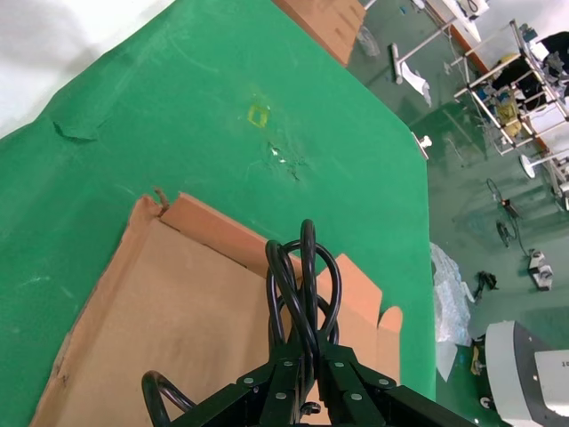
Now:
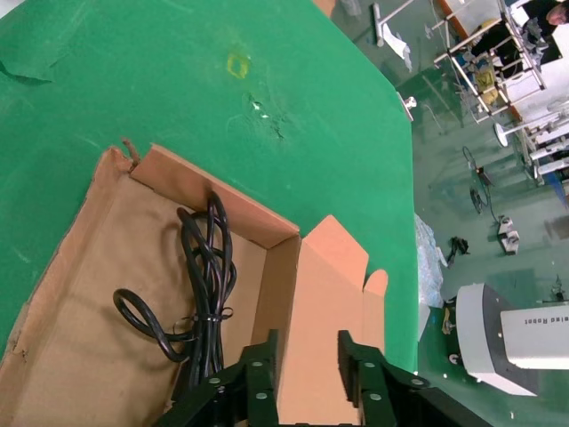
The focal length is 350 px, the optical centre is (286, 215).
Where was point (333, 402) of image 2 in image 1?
out of view
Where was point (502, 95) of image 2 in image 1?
[526, 127]
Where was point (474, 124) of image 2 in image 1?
[498, 156]
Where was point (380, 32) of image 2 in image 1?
[398, 70]
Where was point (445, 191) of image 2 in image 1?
[470, 224]
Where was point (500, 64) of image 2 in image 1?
[522, 97]
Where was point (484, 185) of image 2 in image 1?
[511, 217]
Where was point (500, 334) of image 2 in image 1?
[535, 377]
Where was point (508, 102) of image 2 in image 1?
[533, 134]
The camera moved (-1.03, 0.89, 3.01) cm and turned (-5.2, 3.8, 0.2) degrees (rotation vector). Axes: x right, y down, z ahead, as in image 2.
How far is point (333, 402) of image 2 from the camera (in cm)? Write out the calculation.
In image 1: out of view, so can't triangulate
Depth ≈ 37.8 cm
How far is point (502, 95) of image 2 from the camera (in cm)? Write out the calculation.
In image 1: (526, 127)
Lens distortion: small
Corrected for the turn = (526, 127) rotated by (5.2, -3.8, -0.2) degrees = (499, 96)
Disparity in x = 499 − 502 = -3 px, too small to triangulate
Depth ≈ 400.3 cm
